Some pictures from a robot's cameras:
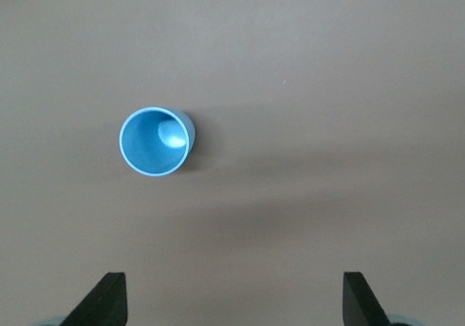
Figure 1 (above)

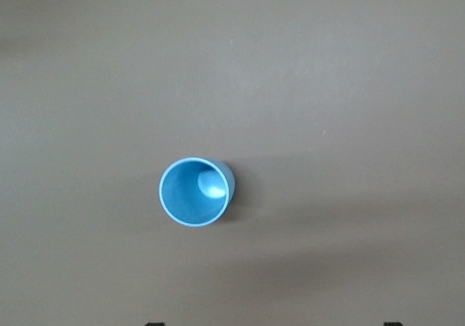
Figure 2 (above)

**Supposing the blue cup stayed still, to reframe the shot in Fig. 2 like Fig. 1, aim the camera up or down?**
Down

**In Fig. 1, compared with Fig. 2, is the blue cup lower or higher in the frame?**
Higher

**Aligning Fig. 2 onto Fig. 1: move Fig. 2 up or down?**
Up

